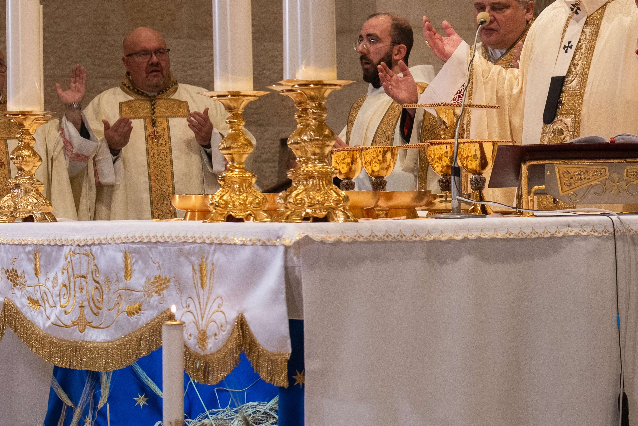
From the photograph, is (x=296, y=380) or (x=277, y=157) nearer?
(x=296, y=380)

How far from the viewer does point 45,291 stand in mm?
3753

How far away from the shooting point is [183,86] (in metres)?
7.70

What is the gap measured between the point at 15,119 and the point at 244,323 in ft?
5.30

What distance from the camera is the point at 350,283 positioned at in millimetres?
2959

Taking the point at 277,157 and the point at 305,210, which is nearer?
the point at 305,210

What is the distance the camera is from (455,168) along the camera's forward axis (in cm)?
355

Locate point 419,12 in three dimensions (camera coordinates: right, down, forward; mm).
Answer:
(546, -1088, 8069)

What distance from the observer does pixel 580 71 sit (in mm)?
4470

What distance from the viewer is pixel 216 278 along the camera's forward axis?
3.15m

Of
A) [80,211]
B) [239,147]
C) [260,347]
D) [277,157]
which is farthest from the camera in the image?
[277,157]

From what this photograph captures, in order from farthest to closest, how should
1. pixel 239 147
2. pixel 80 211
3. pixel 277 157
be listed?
pixel 277 157, pixel 80 211, pixel 239 147

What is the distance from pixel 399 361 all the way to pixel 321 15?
777mm

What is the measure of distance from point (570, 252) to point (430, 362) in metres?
0.44

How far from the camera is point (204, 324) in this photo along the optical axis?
3.18 metres

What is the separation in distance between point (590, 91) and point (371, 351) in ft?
5.74

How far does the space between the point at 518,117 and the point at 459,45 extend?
0.64 meters

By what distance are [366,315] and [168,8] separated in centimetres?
760

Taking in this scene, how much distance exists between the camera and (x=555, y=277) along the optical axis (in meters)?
3.22

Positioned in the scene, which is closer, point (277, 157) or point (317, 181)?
point (317, 181)

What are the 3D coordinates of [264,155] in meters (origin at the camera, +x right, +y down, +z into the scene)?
(-0.37, -0.40, 10.41)

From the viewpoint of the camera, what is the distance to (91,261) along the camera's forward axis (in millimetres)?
3571

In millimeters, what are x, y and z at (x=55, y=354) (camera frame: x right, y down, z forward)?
(-643, 347, 3679)
